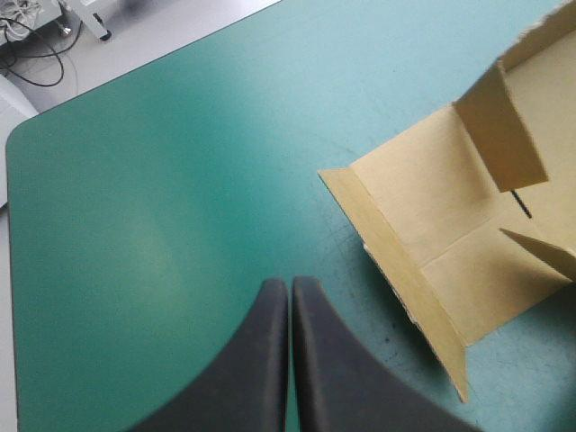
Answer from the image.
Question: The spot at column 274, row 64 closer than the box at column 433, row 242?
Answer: no

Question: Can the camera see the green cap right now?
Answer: no

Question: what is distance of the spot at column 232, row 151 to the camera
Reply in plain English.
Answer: 48.7 cm from the camera.

